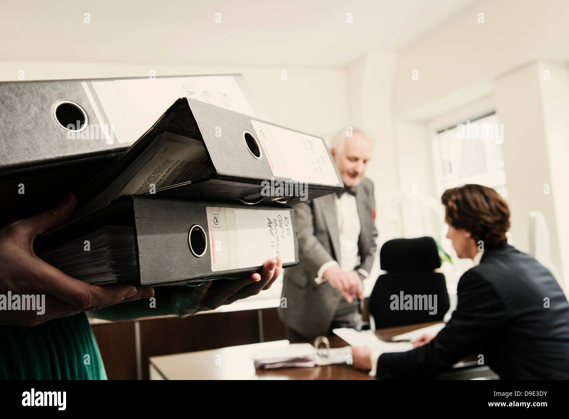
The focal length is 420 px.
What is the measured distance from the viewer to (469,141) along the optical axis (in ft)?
11.7

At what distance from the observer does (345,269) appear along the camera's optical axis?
2020 mm

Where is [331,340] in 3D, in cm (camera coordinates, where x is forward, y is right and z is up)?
(163, 18, -51)

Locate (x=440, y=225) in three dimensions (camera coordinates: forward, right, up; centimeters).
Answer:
(385, 142, -14)

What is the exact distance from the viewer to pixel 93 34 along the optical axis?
2.97m

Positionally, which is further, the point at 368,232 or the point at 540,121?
the point at 540,121

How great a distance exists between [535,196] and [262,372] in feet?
7.51

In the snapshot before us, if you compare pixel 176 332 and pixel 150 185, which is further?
pixel 176 332

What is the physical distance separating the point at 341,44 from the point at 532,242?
7.72 feet

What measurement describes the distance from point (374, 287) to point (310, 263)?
640 millimetres

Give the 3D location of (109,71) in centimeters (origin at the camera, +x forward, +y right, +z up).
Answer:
(338, -141, 111)

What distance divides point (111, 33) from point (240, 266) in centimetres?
314

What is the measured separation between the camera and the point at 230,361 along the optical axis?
142 centimetres

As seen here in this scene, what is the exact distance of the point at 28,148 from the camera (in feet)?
0.91

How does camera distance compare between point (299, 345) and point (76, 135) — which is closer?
point (76, 135)

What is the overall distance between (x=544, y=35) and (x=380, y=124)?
5.17 ft

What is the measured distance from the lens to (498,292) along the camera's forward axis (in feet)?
3.80

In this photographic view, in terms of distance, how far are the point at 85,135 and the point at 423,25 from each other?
3.50 metres

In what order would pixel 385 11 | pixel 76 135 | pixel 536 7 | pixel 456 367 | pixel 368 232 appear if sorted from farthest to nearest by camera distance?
pixel 385 11
pixel 536 7
pixel 368 232
pixel 456 367
pixel 76 135

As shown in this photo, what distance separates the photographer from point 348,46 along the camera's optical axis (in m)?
3.59

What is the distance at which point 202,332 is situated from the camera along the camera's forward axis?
3.15 m

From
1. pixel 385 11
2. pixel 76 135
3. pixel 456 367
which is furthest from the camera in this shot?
pixel 385 11

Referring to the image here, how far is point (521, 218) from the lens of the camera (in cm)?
280
